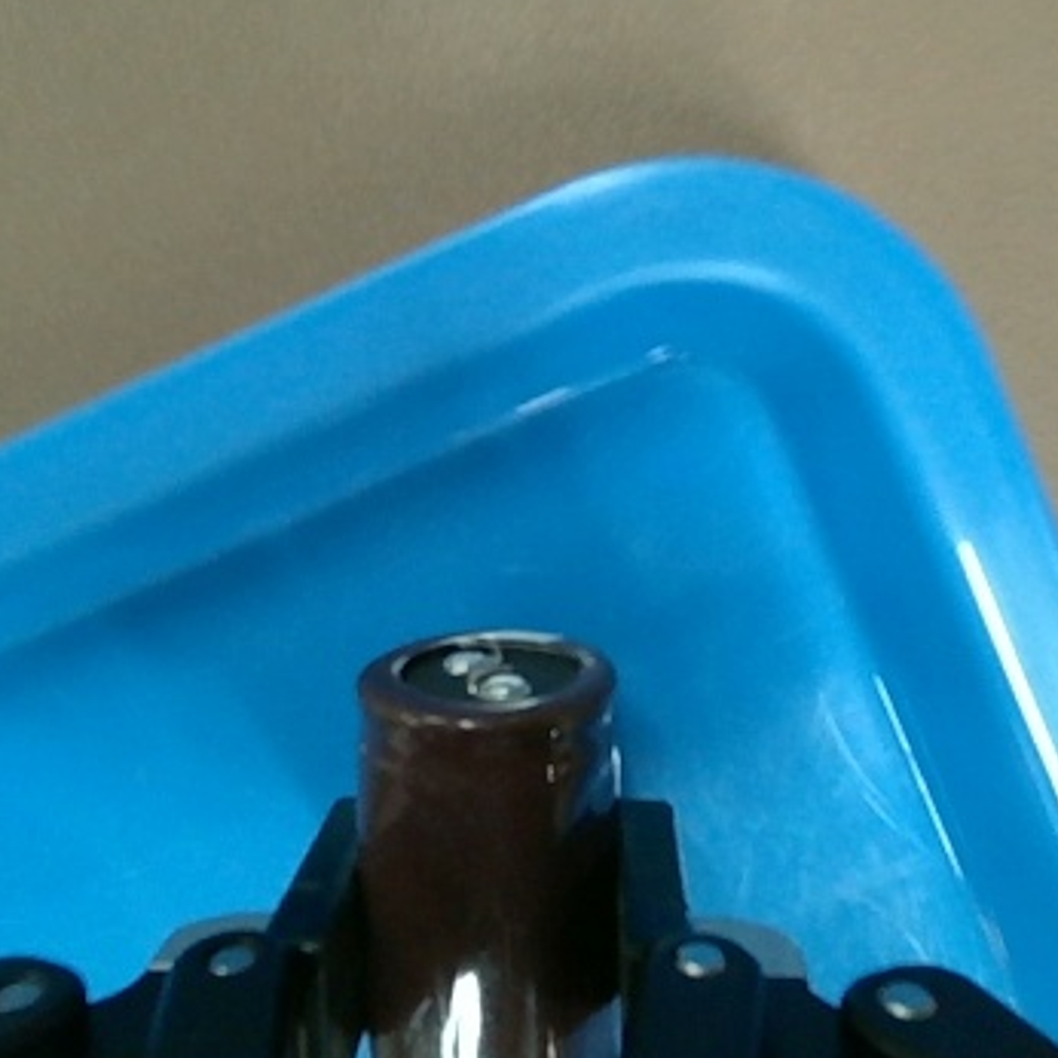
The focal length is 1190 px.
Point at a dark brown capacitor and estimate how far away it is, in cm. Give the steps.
Pixel: (484, 756)
Endpoints: (368, 908), (613, 908)
Size in the image = 613 − 368 = 245 px
Real size ≈ 2.7 cm
Depth = focal length × real size ÷ size in the image = 1190 × 2.7 ÷ 245 = 13.1 cm
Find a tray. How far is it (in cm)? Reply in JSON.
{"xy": [674, 417], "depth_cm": 16.5}
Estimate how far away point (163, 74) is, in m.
0.166
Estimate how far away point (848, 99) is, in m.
0.162
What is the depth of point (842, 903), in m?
0.174
